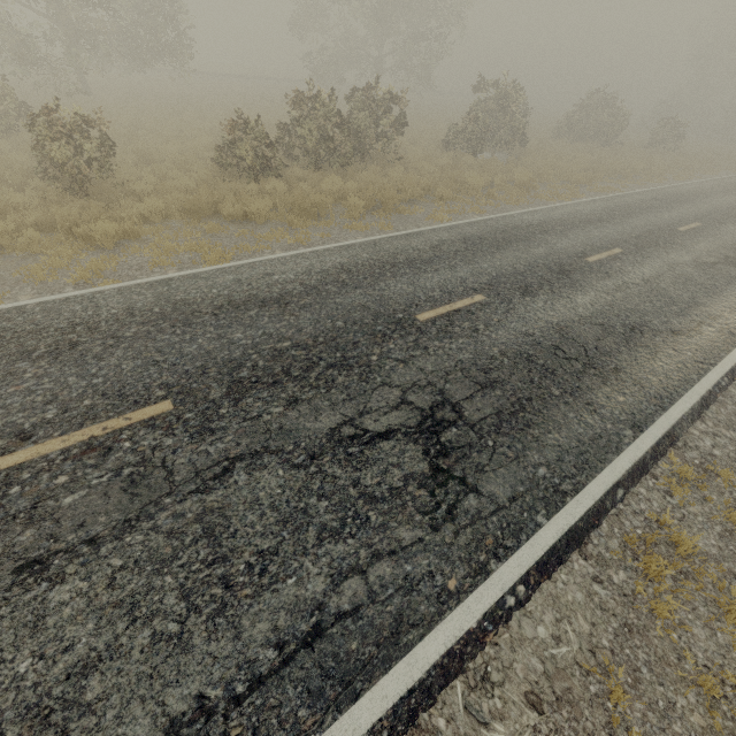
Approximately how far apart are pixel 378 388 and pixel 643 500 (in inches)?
137

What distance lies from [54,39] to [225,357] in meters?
25.0

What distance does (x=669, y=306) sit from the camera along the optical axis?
7957 millimetres

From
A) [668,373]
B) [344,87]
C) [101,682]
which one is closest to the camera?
[101,682]

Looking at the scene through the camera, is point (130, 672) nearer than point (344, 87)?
Yes

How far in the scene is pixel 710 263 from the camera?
10141 millimetres

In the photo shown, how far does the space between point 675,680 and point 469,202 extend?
13.3 m

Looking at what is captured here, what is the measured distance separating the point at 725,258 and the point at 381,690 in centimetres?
1405

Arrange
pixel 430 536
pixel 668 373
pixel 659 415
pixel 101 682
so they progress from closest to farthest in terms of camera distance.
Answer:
pixel 101 682 → pixel 430 536 → pixel 659 415 → pixel 668 373

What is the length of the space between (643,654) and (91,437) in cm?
579

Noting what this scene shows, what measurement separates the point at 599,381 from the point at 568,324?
1.53 metres

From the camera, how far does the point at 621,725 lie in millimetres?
2865

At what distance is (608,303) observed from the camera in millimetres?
7738

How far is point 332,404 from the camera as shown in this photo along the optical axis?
478 cm

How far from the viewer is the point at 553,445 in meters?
4.70

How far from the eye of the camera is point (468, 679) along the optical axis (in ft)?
9.73

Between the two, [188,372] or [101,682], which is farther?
[188,372]

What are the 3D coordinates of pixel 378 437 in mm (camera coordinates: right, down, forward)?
(132, 843, 4461)

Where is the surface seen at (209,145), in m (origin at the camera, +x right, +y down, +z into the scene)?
(-6.26, -8.82, 14.58)

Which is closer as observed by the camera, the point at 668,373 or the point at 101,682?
the point at 101,682

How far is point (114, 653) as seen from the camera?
2.72 metres

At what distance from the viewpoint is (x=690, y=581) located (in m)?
3.76
